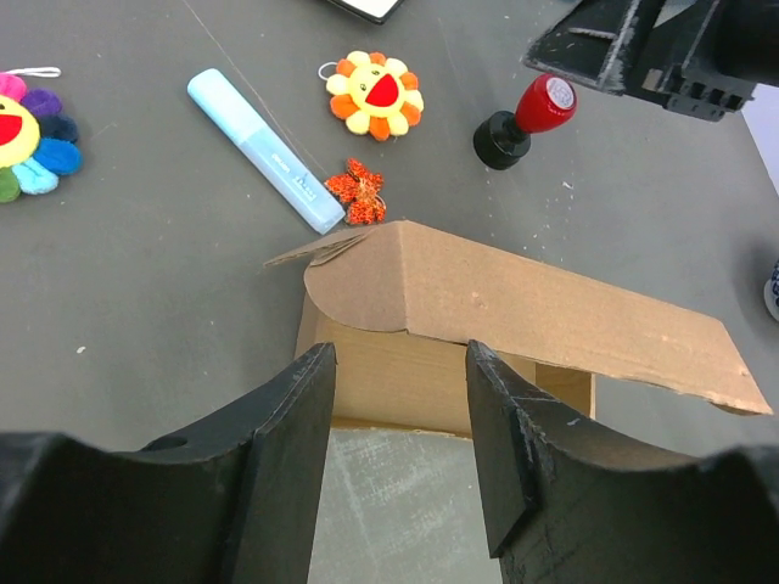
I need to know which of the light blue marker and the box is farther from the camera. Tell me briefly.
Looks like the light blue marker.
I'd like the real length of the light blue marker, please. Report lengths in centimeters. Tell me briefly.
Best guess, 11.7 centimeters.
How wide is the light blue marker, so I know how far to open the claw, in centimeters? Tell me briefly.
Looks like 2.2 centimeters.
